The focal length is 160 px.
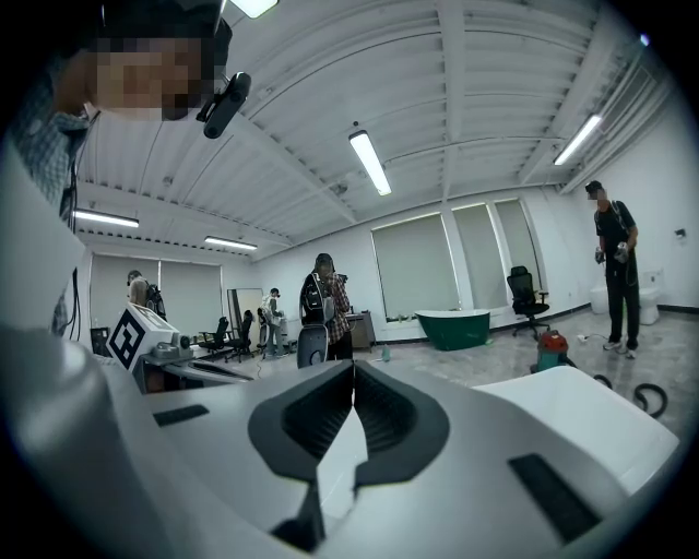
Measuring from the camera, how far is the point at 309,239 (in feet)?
12.85

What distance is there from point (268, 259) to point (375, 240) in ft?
10.71

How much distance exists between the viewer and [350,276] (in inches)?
146.53

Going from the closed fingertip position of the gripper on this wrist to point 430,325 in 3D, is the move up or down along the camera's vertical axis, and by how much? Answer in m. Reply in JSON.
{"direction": "down", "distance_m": 0.732}

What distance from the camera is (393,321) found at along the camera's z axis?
11.212 ft

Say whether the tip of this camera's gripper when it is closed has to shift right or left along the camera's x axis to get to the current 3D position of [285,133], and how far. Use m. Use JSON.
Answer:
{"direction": "left", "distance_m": 0.741}

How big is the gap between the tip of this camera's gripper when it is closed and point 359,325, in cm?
312.1

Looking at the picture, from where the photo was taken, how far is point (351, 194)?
9.159 feet

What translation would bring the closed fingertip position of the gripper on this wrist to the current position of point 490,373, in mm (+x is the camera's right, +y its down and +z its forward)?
(1580, 1043, 1290)

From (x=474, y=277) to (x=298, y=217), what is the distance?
3.79m

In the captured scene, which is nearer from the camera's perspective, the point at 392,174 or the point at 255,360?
the point at 392,174

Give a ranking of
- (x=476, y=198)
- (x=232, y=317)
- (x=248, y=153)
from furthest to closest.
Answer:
(x=232, y=317) > (x=476, y=198) > (x=248, y=153)

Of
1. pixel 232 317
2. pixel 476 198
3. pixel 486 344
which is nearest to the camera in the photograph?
pixel 486 344

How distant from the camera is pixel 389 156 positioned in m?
2.01

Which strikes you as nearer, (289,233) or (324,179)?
(324,179)

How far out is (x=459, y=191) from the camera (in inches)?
105.24

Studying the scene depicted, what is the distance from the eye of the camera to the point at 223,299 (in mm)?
3800

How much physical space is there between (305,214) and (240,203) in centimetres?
125.3

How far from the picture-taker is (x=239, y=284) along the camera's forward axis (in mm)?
4266

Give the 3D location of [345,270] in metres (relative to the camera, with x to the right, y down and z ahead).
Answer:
(-0.176, -0.185, 3.764)

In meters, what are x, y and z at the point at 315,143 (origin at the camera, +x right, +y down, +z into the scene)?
(-0.459, -1.620, 1.628)

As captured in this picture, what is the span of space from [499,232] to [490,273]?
86.0 cm

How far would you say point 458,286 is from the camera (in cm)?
295.8

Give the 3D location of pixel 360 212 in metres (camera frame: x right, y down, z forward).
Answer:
(0.166, -1.439, 3.442)

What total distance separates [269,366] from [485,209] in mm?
5396

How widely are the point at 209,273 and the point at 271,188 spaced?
132.90 inches
